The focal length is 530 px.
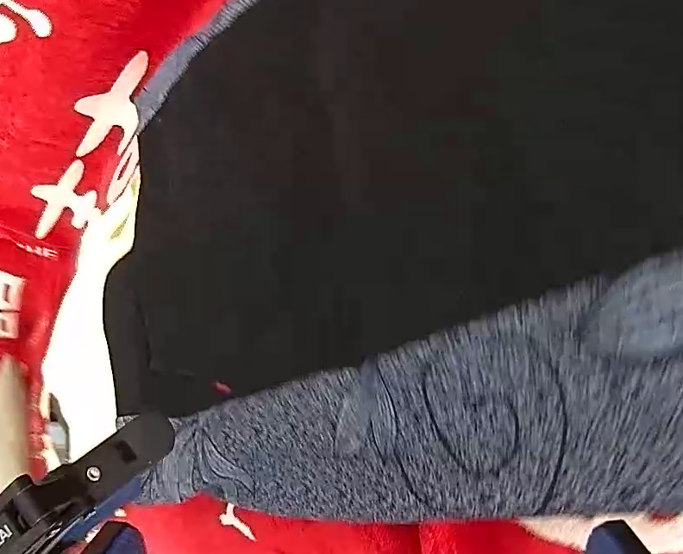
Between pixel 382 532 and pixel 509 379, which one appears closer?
pixel 509 379

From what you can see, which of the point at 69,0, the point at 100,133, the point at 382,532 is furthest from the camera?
the point at 100,133

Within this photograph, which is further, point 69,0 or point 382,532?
point 69,0

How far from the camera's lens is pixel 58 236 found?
78.6 centimetres

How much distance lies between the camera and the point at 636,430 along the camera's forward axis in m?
0.119

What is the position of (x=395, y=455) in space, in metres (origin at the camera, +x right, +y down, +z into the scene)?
(0.019, 0.063, 0.182)

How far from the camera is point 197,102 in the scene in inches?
13.75

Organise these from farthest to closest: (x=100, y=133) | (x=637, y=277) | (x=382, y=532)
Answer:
(x=100, y=133) > (x=382, y=532) > (x=637, y=277)

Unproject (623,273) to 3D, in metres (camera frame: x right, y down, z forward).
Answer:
(0.075, -0.003, 0.128)

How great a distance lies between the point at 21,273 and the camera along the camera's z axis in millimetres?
906

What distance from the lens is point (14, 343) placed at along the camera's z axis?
1154 millimetres

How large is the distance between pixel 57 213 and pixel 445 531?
0.754 m

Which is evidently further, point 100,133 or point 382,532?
point 100,133

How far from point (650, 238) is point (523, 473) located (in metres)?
0.078

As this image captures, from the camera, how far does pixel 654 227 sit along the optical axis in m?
0.123

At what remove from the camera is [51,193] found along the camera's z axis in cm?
69.1

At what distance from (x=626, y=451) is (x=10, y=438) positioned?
1.342 m

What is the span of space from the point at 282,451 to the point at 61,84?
0.512 meters

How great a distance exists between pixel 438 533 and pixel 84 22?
1.761 ft

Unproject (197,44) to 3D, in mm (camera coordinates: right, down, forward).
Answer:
(-112, -186, 378)

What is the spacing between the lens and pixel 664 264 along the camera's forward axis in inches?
4.72

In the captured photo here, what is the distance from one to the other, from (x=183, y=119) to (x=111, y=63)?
8.83 inches

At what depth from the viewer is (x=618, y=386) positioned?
12.4cm
